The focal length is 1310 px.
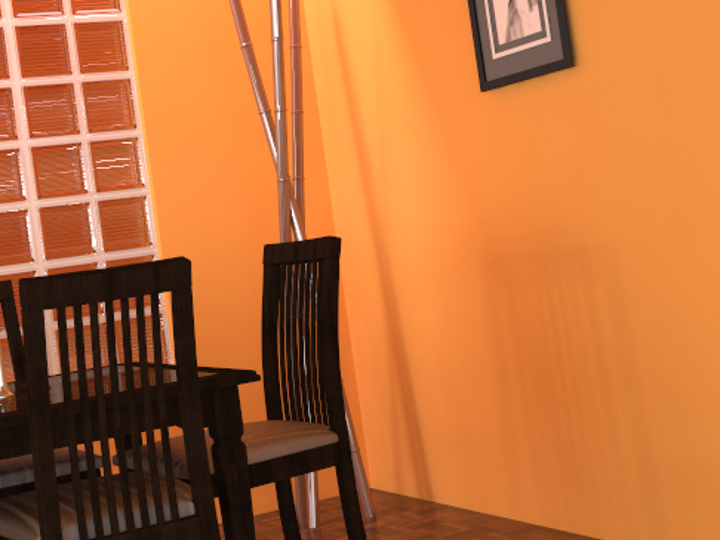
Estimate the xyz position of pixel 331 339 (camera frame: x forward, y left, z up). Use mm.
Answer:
(2764, 62, -145)

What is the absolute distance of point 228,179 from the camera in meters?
3.97

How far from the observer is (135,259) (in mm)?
3830

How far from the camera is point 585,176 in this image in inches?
120

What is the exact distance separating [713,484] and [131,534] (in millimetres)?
1331

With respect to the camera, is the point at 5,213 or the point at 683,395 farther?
the point at 5,213

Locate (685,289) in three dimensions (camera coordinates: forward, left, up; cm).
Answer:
(283, -68, -4)

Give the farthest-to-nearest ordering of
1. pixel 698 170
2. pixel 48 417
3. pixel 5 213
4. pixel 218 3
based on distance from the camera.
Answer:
pixel 218 3 > pixel 5 213 > pixel 698 170 > pixel 48 417

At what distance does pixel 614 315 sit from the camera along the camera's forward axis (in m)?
3.04

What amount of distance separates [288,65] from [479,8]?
0.95 meters

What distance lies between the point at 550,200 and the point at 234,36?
129 cm

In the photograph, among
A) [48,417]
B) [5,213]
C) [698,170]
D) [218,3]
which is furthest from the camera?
[218,3]

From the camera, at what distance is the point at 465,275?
11.6 ft

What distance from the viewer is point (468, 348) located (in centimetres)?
358

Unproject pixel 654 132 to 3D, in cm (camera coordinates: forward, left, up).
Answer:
(284, -62, 30)

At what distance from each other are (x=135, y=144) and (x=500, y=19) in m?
1.21

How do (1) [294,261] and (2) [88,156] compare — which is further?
(2) [88,156]

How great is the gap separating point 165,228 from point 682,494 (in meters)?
1.69

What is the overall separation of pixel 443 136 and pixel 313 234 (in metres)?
0.72

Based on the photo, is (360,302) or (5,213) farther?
(360,302)

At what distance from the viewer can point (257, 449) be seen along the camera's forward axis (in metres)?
2.62

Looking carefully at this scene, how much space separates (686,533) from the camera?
9.65ft

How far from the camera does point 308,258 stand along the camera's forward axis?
2.85 metres
